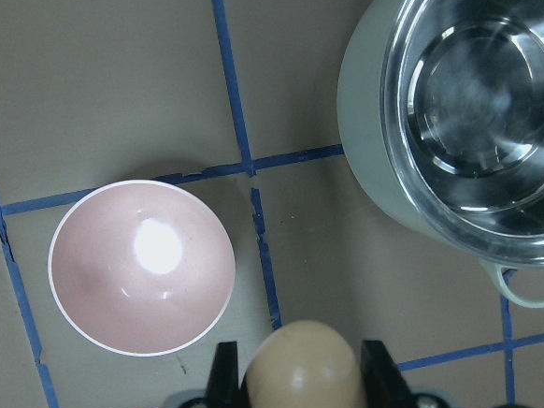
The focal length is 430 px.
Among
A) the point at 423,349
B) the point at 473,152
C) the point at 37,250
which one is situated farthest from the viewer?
the point at 423,349

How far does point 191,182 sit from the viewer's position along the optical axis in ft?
1.33

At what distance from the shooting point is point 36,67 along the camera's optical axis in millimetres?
379

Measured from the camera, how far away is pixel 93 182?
399 millimetres

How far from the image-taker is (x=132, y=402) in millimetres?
443

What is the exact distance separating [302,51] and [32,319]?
36.4 cm

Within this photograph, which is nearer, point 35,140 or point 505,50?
point 505,50

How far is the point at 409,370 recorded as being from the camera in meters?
0.46

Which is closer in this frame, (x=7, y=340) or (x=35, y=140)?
(x=35, y=140)

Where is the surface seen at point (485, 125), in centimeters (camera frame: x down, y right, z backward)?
(-6.7, 18.3, -37.4)

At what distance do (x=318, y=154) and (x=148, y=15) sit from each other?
19.5 centimetres

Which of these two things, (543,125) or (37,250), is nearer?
(543,125)

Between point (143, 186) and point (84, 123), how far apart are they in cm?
9.9

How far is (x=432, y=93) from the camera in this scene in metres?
0.36

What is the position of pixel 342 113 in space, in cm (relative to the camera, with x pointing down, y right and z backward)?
(-7.3, 5.7, -35.1)

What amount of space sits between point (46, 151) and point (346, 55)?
27.8 cm

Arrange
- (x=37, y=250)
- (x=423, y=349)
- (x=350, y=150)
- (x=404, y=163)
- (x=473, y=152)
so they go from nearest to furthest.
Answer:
1. (x=404, y=163)
2. (x=350, y=150)
3. (x=473, y=152)
4. (x=37, y=250)
5. (x=423, y=349)

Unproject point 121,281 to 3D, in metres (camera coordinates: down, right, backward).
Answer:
(0.072, -0.140, -0.402)

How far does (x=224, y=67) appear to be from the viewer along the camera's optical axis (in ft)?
1.28

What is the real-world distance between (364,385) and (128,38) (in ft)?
1.14

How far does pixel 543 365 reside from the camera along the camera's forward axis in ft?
1.54

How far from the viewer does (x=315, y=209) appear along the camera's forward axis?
419 mm

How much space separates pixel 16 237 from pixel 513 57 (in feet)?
1.54
